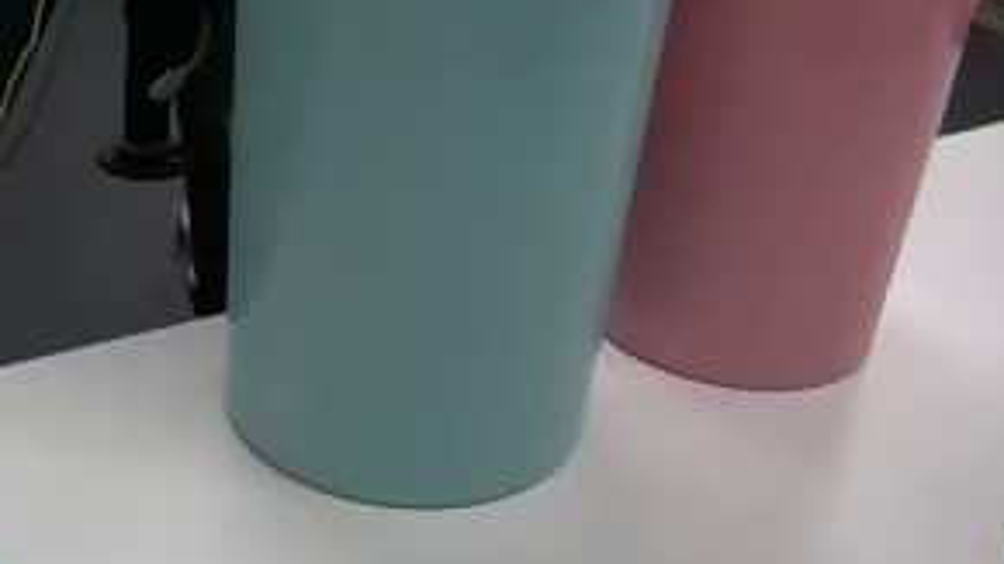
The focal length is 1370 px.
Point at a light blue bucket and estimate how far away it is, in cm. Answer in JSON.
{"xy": [441, 102], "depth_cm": 43.5}
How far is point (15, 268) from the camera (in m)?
2.32
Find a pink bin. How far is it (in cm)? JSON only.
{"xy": [811, 46], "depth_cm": 54.2}
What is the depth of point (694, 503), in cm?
53.9
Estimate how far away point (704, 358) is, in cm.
61.5
